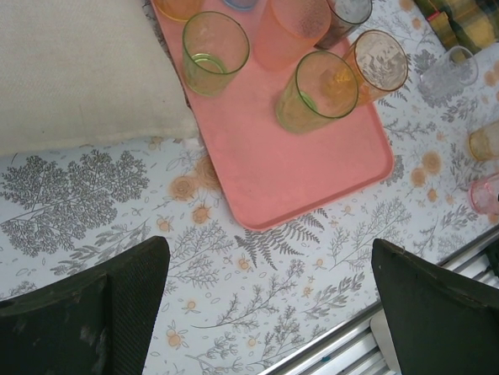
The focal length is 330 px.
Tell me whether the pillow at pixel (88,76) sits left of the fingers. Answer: Yes
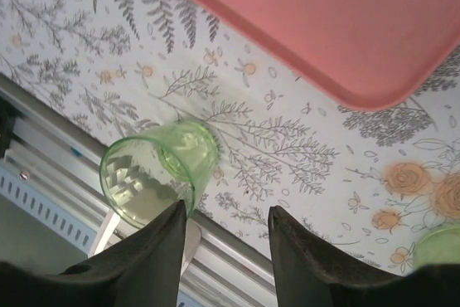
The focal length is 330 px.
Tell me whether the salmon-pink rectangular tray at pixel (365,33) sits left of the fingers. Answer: No
